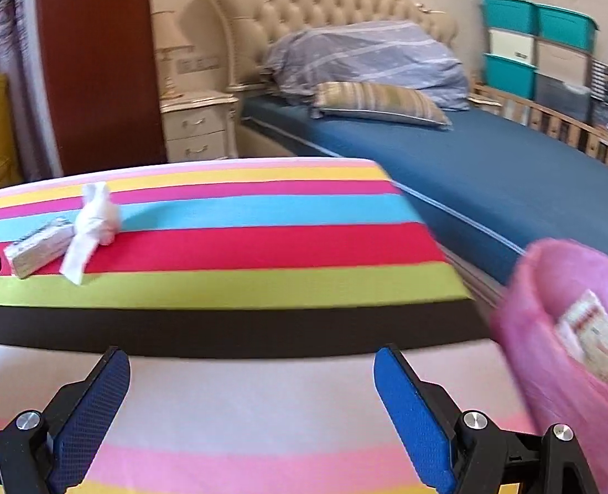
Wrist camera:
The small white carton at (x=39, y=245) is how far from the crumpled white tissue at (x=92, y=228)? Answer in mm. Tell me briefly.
I get 58 mm.

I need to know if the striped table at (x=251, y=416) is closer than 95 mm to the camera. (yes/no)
No

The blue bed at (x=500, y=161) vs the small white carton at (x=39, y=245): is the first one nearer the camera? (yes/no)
No

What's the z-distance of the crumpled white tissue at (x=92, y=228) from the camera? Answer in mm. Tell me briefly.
Looks like 262 mm.

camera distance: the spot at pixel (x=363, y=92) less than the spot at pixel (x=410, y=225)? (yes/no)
No

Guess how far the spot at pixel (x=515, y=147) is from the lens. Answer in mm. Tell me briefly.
About 1203 mm from the camera.

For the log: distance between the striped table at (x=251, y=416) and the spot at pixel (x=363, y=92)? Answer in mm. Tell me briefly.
1321 mm

